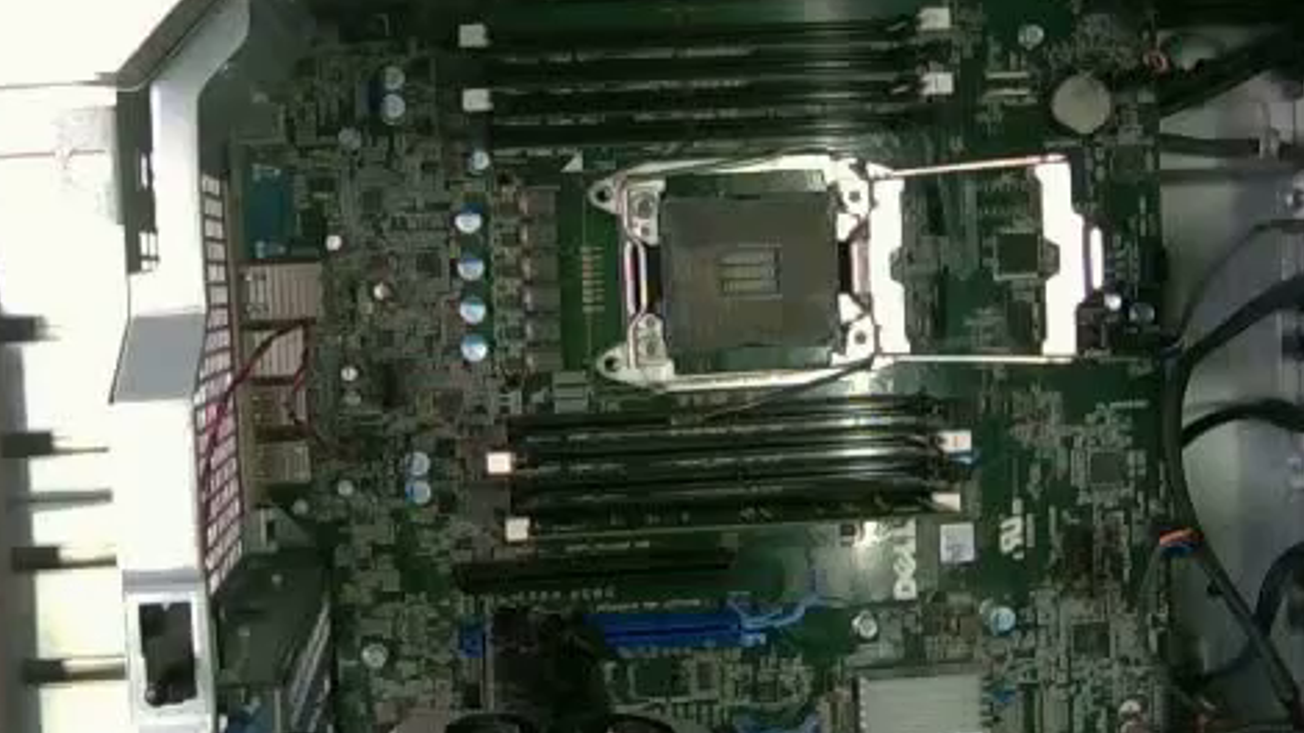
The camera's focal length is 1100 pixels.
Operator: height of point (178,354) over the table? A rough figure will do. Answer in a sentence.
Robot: Measured up from the table, point (178,354) is at 6 inches.
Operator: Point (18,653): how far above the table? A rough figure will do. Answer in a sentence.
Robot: Relative to the table, the height of point (18,653) is 0 inches.
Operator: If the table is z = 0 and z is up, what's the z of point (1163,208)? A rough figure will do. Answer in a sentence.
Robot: Relative to the table, the height of point (1163,208) is 0 inches.
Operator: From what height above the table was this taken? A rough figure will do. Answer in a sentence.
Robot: The camera is 15 inches above the table.
